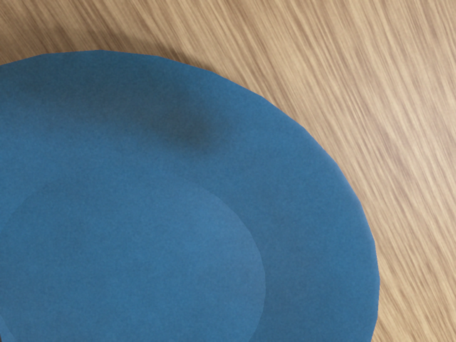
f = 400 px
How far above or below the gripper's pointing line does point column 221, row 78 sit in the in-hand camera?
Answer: up: 2 inches
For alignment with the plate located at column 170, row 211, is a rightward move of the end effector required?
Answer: no
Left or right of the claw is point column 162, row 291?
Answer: left
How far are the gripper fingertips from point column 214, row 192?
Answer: 4 inches
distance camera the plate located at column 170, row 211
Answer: 8 inches
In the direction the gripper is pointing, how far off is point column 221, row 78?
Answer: 3 inches
